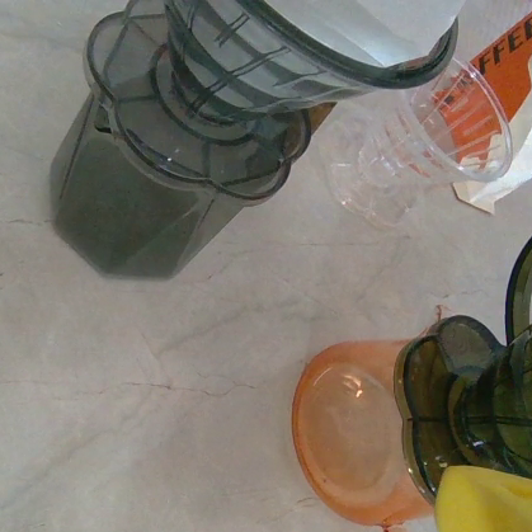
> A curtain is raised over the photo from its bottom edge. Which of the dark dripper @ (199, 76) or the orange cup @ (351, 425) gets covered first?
the orange cup
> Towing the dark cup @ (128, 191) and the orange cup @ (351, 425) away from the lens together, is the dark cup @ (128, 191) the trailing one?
yes
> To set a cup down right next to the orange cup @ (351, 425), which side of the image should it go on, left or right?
right
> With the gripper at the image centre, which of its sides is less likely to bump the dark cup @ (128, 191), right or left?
right
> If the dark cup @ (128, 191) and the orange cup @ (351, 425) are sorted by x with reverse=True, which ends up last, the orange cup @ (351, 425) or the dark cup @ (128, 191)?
the dark cup
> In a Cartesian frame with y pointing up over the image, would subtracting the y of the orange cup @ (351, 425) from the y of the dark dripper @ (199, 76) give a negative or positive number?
positive
